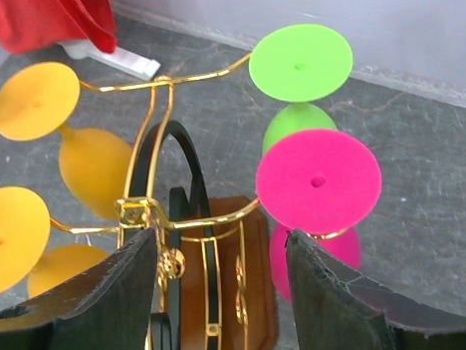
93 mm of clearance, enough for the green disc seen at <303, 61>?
yes
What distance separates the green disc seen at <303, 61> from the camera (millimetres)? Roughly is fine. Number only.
287
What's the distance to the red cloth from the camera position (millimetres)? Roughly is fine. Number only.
533
